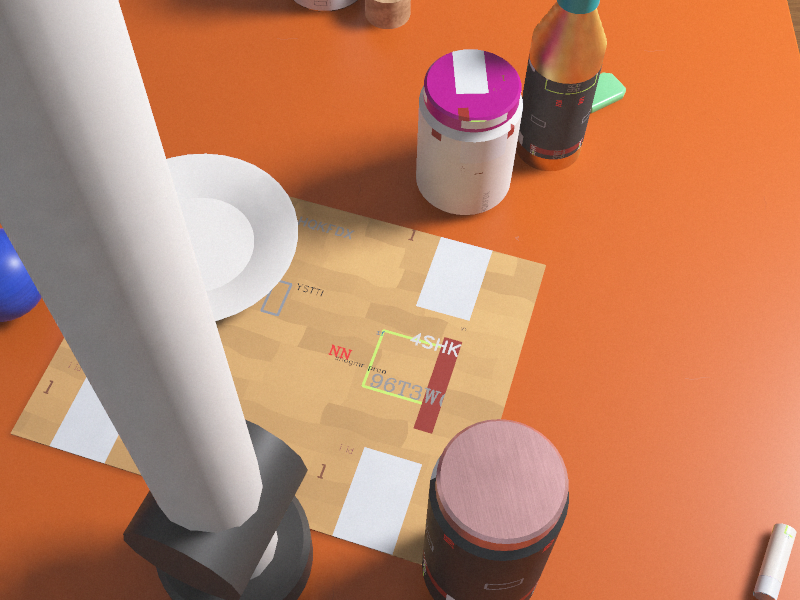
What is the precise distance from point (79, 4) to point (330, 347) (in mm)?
504

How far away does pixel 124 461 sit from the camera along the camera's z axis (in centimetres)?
69.6

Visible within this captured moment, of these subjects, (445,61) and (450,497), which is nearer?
(450,497)

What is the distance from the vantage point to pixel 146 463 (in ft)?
1.529

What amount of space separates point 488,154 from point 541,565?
30.5 centimetres

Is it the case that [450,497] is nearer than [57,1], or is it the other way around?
[57,1]

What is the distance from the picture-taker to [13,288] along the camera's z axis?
2.331 feet

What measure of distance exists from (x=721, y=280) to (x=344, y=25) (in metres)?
0.396

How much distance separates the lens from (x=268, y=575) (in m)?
0.622

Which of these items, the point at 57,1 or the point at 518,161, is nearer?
the point at 57,1

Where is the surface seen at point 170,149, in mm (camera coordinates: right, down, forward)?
(-187, -123, 840)

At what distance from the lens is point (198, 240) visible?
78.7 centimetres

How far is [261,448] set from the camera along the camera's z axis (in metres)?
0.562

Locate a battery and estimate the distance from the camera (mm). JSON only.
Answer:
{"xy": [775, 562], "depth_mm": 652}

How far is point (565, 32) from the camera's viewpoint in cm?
71.9

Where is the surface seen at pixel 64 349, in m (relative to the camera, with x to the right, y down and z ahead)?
(-0.241, 0.036, 0.740)

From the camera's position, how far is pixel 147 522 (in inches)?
21.32

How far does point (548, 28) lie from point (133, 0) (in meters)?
0.408
